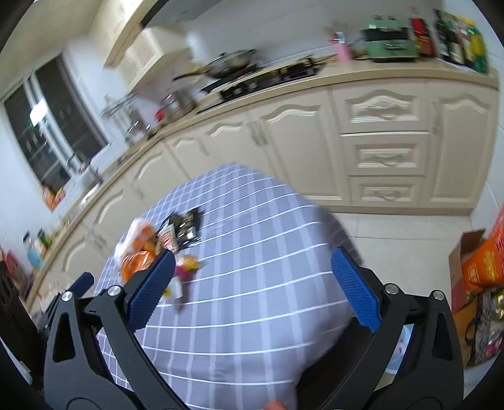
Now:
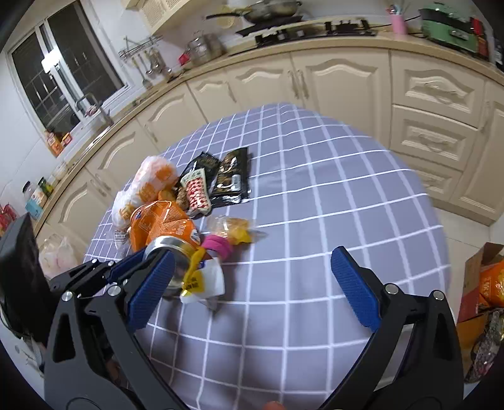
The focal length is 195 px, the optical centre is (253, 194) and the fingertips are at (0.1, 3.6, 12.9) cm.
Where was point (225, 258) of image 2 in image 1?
[185, 279]
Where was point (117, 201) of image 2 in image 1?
[117, 249]
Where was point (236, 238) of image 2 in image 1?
[188, 266]
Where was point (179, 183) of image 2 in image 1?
[157, 236]
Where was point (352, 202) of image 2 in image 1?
[257, 237]
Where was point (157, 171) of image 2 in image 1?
[142, 229]
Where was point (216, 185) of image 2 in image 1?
[180, 234]
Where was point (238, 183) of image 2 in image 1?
[194, 232]
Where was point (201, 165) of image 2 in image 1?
[172, 221]
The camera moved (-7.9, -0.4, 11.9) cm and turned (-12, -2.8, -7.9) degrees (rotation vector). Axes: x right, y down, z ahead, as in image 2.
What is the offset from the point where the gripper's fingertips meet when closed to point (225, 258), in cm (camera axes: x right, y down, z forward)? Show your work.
Match in image 1: (185, 279)
Lens distortion: too large to triangulate
Depth by eye ≈ 18.1 cm
Right of the camera ≈ -2.7 cm
Down from the camera ≈ 6.2 cm
Offset = (right, down, depth) - fingertips = (-2.7, 6.2, 18.1) - (0.1, 3.6, 12.9) = (-2.8, 2.6, 5.2) cm
Between the fingers? no
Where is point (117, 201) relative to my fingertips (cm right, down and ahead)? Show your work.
Match in image 1: (117, 249)
Lens distortion: too large to triangulate
Depth by eye ≈ 22.7 cm
Right of the camera ≈ -19.4 cm
Down from the camera ≈ 0.9 cm
Offset = (right, down, depth) - fingertips = (-19.4, 0.9, 22.7) - (0.1, 3.6, 12.9) = (-19.5, -2.7, 9.8) cm
Between the fingers? no
